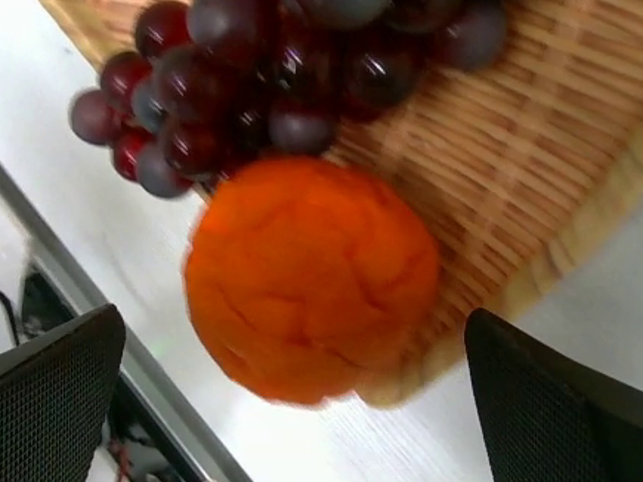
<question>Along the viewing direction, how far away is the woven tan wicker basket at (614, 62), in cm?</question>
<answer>Looks like 13.1 cm.</answer>
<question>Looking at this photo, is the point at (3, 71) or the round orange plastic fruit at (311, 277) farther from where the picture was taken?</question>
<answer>The point at (3, 71) is the farther one.</answer>
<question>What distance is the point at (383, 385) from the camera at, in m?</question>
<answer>Depth: 0.176 m.</answer>
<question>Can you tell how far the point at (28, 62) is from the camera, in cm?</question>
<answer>I'd estimate 32.4 cm.</answer>
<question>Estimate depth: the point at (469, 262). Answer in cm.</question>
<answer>Estimated at 16.6 cm.</answer>
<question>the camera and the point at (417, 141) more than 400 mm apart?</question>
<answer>no</answer>
